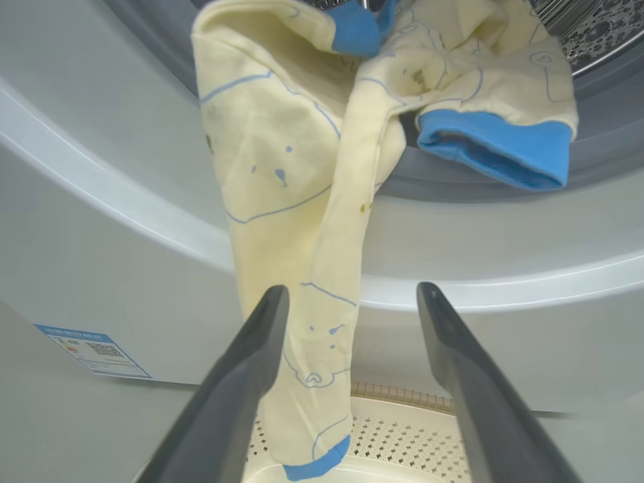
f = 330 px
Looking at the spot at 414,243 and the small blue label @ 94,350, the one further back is the small blue label @ 94,350.
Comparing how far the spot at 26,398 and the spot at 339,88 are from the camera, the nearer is the spot at 339,88.
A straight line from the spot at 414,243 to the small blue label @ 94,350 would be 31.1 centimeters long.
